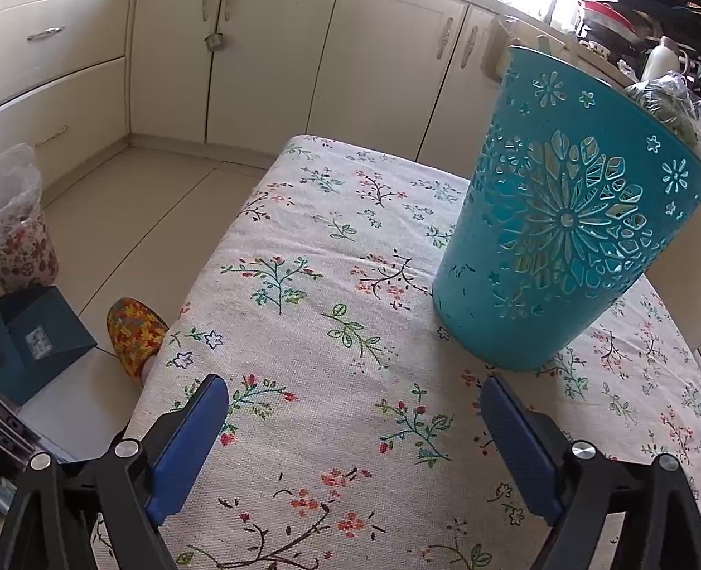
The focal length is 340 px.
Between point column 563, row 180 and point column 146, row 83, which is at greater depth? point column 146, row 83
Guess how far point column 426, row 236 is from the lens. Use m. 0.27 metres
What distance separates point column 144, row 427 from the camera? Use m. 0.11 metres
I want to know how far point column 608, row 204 is from the camera. Use m. 0.11 metres
I'm trying to tell which is farther from the camera, point column 263, row 125 or point column 566, row 175. point column 263, row 125
